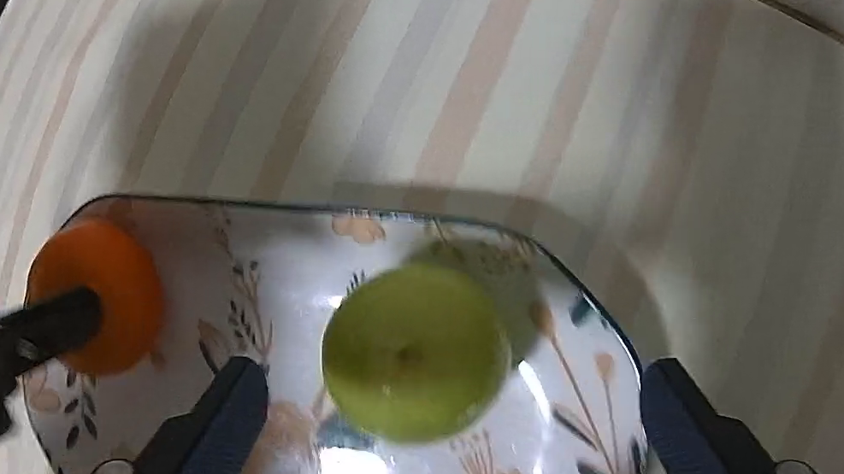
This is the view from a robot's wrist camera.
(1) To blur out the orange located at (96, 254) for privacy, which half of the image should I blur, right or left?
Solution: left
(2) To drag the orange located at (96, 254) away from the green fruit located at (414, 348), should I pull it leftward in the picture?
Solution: yes
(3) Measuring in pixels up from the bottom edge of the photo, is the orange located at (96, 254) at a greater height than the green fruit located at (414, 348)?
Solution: yes
